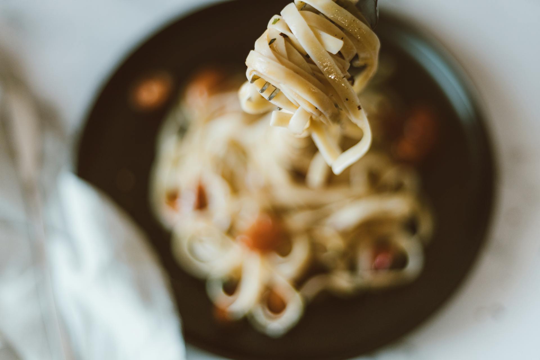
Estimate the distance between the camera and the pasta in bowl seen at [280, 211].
348 mm
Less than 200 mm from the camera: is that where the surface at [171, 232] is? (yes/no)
No
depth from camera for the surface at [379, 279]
328 mm
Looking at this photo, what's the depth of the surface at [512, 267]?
347 mm
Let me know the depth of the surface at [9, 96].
344 mm
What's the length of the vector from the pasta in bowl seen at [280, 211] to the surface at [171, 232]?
67 mm
